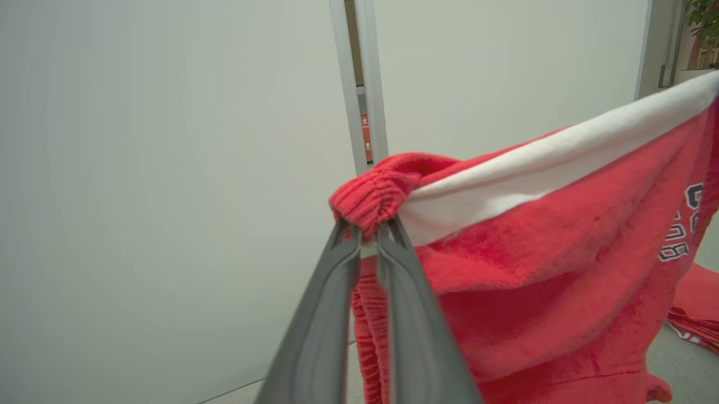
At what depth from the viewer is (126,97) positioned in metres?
0.467

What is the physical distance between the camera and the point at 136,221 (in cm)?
52.8

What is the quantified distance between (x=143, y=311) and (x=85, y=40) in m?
0.535

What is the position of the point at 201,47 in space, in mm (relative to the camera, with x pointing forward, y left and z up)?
(483, 283, 263)

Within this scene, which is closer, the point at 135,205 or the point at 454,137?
the point at 135,205

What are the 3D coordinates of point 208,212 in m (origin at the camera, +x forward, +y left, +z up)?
(0.568, 0.314, -0.040)

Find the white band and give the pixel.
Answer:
(533,168)

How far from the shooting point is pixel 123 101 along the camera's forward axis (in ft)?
1.532

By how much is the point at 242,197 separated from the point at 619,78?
1.142m

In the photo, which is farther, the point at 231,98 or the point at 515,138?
the point at 515,138

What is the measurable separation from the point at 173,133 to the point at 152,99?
66mm

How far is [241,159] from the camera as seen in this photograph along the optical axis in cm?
55.9

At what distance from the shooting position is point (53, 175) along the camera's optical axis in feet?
1.516

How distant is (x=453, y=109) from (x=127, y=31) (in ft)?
2.170

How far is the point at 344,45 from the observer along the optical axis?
1.841 ft

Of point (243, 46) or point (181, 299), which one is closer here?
point (243, 46)

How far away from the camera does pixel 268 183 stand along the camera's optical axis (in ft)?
1.933

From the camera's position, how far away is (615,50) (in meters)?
0.777
